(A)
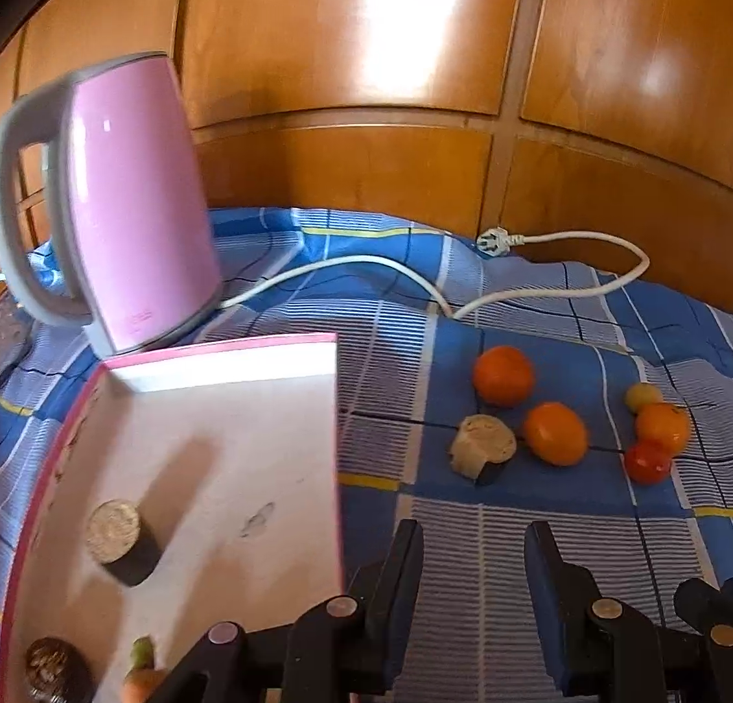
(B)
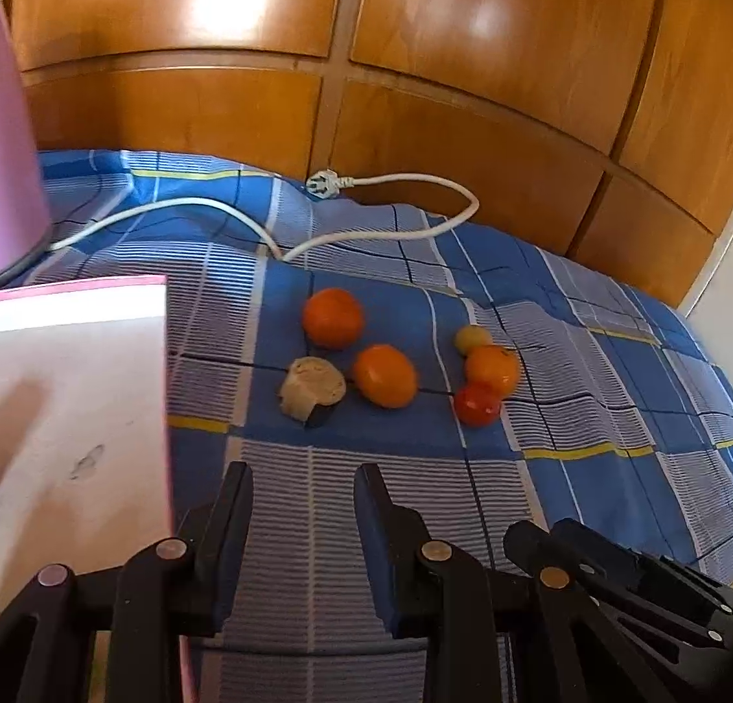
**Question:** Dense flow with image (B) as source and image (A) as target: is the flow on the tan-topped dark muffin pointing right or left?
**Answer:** right

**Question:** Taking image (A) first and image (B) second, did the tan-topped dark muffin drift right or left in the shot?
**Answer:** left

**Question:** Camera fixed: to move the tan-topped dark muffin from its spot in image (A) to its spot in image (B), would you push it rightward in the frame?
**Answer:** no

